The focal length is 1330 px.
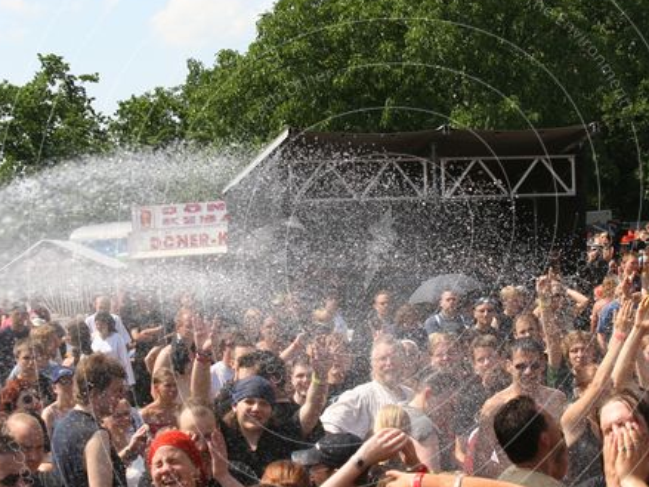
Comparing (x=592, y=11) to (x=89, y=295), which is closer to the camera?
(x=592, y=11)

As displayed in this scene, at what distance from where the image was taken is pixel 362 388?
343 inches

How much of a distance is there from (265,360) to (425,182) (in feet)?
18.9

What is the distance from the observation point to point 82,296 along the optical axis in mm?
19898

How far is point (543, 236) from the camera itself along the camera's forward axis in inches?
678

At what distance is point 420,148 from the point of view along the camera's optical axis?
43.3 ft

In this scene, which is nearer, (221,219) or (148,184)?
(221,219)

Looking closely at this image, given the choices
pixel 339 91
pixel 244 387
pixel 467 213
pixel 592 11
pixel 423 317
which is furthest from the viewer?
pixel 467 213

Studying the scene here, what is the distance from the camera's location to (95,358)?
837 centimetres

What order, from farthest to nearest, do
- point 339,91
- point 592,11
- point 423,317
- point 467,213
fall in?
point 467,213
point 423,317
point 339,91
point 592,11

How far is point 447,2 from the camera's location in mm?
10660

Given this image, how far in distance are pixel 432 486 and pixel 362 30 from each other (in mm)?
6954

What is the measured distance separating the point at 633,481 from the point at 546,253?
40.9ft

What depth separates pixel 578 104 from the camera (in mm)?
11586

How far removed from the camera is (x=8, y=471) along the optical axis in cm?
628

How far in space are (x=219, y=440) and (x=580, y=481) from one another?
2.98 m

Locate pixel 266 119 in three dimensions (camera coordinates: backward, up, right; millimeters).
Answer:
(-12739, 1184, -548)

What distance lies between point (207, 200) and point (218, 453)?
10331 mm

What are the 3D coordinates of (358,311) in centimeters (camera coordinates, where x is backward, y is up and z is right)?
(-1732, -89, 45)

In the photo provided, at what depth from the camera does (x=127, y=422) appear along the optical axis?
854cm

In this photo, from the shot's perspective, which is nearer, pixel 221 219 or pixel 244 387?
pixel 244 387

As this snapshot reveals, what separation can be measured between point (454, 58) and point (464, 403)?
2959 mm

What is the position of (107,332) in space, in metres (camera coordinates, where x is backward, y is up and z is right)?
(-13.77, -0.92, -2.24)
